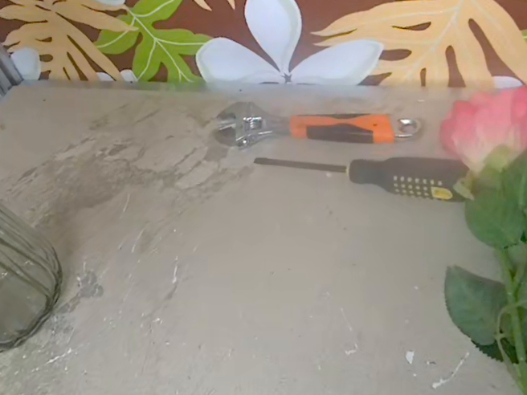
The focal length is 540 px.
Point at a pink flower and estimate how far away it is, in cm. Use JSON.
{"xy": [488, 129], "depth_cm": 37.2}
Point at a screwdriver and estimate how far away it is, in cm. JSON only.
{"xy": [408, 176], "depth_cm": 40.9}
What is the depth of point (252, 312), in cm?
40.2
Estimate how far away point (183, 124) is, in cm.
59.2
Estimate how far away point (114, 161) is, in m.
0.588
